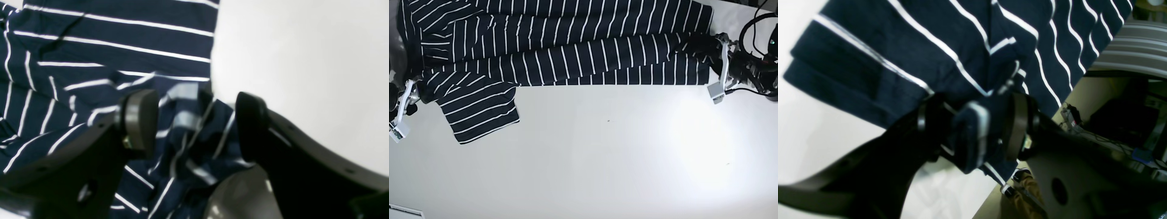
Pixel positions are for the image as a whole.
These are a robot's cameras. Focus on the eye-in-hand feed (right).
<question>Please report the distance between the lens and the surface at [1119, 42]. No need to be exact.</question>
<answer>about 10in</answer>
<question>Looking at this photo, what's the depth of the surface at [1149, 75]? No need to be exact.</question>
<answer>about 10in</answer>
